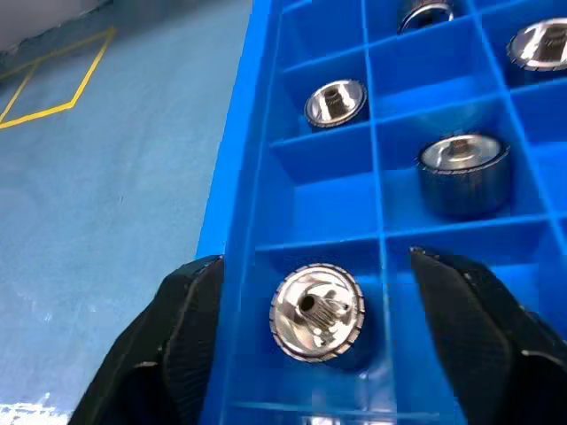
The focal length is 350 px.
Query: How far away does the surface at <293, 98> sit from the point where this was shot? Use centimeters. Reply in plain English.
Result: Along the camera's viewing axis, the surface at <293, 98> is 20 cm out.
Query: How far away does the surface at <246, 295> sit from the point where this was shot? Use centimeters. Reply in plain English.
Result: Along the camera's viewing axis, the surface at <246, 295> is 13 cm out.
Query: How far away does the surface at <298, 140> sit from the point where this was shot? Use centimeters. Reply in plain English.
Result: Along the camera's viewing axis, the surface at <298, 140> is 17 cm out.
